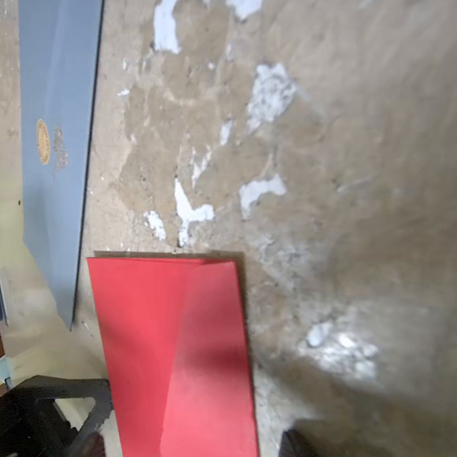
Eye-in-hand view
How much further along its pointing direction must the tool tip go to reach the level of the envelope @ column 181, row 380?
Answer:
about 33mm
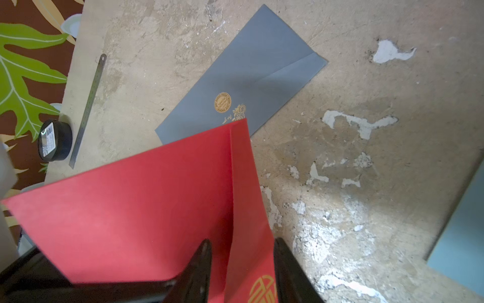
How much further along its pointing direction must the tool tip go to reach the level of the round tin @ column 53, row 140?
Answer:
about 244mm
